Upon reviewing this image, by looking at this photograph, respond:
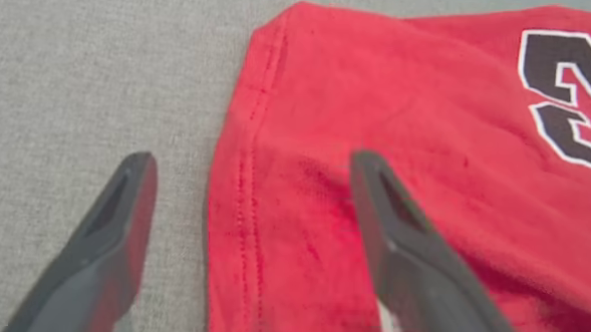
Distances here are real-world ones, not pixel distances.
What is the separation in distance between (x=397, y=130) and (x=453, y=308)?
5.73 inches

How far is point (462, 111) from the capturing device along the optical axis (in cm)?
22.6

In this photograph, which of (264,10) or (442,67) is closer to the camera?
(442,67)

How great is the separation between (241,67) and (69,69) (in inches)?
3.14

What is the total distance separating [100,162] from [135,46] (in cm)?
6.8

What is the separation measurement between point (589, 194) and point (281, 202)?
127mm

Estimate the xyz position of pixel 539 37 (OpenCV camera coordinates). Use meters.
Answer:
(0.128, -0.068, 0.262)

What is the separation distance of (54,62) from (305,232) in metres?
0.136

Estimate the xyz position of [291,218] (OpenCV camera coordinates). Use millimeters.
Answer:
(-2, 18, 177)

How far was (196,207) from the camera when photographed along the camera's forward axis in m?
0.193

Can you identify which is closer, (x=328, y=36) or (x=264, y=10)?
(x=328, y=36)

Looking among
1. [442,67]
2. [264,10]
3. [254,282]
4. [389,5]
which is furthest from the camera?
[389,5]

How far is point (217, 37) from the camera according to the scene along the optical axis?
24.8 cm

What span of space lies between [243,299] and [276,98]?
0.296 feet

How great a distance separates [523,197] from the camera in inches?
7.51

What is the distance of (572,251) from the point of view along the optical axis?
0.182 metres

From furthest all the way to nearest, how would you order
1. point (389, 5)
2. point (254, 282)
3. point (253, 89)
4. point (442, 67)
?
1. point (389, 5)
2. point (442, 67)
3. point (253, 89)
4. point (254, 282)

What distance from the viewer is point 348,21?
0.246 meters

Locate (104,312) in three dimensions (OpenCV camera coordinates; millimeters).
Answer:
(-30, 23, 76)

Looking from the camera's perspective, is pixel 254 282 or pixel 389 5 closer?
pixel 254 282

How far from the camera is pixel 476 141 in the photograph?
0.212 m

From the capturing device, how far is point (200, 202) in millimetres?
194

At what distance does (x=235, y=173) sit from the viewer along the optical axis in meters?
0.183
